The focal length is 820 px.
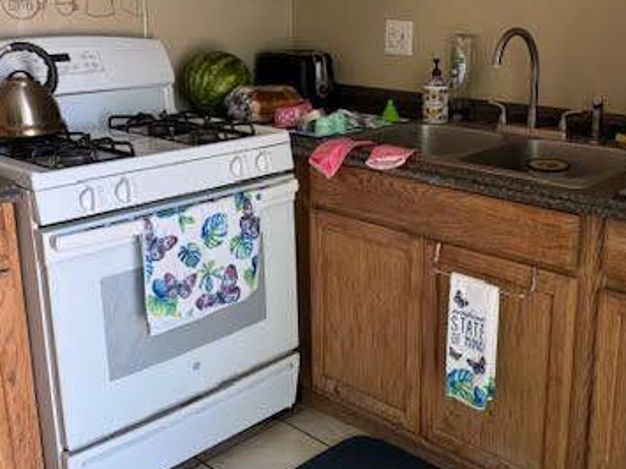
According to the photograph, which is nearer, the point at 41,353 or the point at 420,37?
the point at 41,353

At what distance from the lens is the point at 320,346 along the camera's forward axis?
2.51 meters

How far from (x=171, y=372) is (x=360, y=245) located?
61 centimetres

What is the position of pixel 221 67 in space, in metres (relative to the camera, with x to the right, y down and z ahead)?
(-0.31, -0.56, 2.75)

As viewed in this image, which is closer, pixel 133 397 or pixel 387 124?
pixel 133 397

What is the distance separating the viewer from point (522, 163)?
7.77ft

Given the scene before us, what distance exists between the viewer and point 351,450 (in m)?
2.42

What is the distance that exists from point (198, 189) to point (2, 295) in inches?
20.9

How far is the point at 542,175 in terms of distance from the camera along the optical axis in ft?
6.95

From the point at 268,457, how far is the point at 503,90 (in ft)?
4.33

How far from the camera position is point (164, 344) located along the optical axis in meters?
2.17

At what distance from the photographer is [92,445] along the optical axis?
2086mm

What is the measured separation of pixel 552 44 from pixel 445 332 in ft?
3.04

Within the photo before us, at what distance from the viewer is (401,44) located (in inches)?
109

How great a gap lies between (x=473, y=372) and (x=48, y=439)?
107 centimetres

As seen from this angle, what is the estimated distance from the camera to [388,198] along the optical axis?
7.04 feet

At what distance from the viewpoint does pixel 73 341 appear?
1.98 metres

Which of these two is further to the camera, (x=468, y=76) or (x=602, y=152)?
(x=468, y=76)

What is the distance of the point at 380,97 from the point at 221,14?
63cm

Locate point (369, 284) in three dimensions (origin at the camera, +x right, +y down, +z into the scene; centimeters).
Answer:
(16, 14, 229)

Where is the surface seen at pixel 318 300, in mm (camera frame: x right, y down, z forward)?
(17, 197, 2460)
